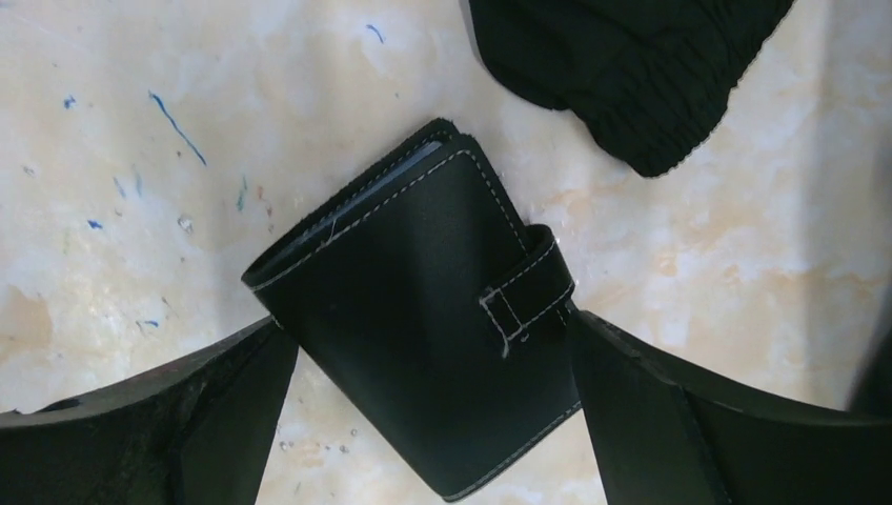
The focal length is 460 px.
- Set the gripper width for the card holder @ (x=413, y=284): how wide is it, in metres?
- 0.102 m
